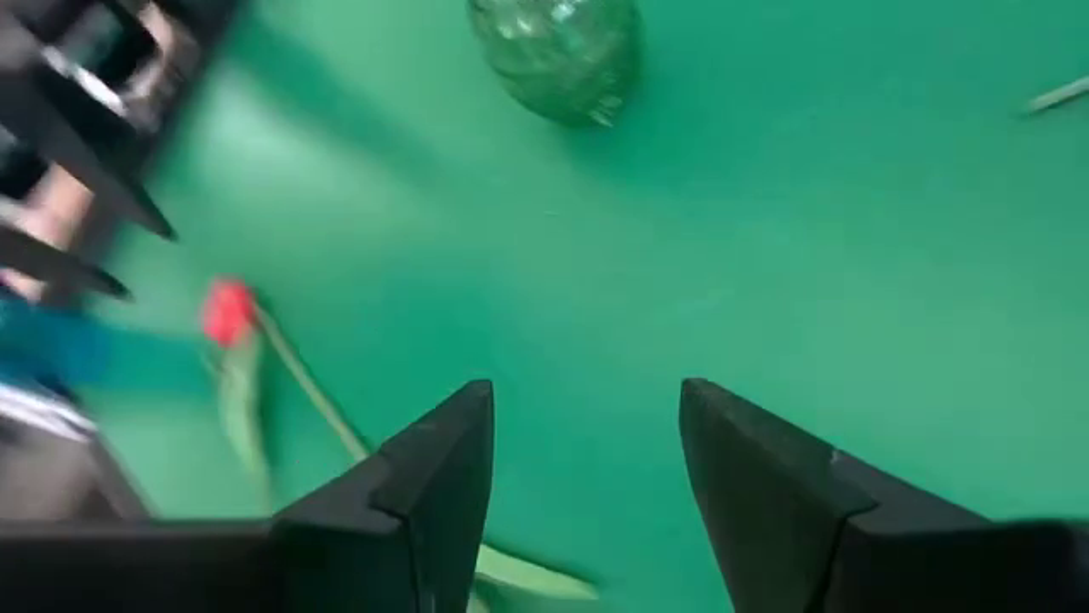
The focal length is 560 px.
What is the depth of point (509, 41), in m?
0.243
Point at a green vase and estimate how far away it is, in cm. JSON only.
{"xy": [562, 43], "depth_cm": 23.9}
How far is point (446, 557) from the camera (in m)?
0.065
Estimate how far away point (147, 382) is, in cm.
44.0
